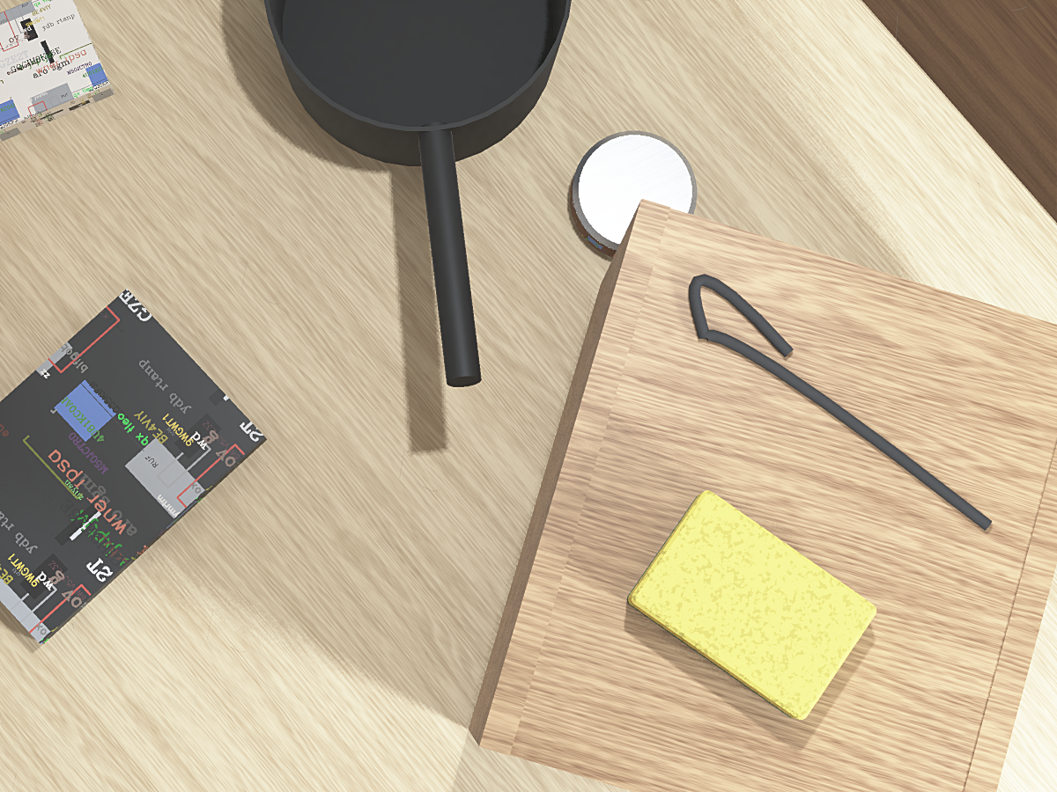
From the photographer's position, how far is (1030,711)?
1501 mm

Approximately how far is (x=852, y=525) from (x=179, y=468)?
1.591ft

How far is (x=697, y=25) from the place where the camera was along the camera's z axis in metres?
1.55

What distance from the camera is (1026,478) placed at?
48.38 inches

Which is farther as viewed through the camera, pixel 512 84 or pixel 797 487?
pixel 512 84

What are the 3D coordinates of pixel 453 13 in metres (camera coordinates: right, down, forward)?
(-0.052, -0.266, 1.535)

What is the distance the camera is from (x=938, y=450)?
48.36 inches

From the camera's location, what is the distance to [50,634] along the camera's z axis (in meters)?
1.47

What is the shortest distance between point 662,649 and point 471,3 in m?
0.54

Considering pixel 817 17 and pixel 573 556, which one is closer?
pixel 573 556

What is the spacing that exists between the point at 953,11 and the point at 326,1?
3.399 ft

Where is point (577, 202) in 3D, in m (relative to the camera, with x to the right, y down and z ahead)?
(0.033, -0.131, 1.494)

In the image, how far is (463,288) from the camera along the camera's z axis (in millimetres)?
1383

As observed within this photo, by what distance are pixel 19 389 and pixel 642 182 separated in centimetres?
44.0

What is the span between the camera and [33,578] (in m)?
1.46

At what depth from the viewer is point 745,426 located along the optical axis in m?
1.23

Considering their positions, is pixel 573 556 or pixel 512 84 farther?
pixel 512 84
